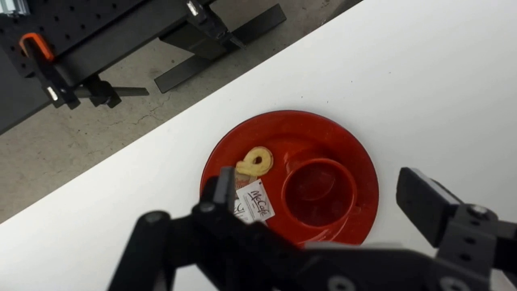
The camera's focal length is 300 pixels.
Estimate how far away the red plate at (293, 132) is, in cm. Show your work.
Actual size ~ 24.6 cm
Edge pixels: (230, 131), (374, 219)
Apparent size = sqrt((374 - 230)**2 + (219 - 131)**2) = 169 px
Depth = focal length * actual size / apparent size = 300 * 24.6 / 169 = 43.7 cm
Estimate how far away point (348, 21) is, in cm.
39.9
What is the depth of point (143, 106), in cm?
136.1
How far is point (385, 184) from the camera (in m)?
0.44
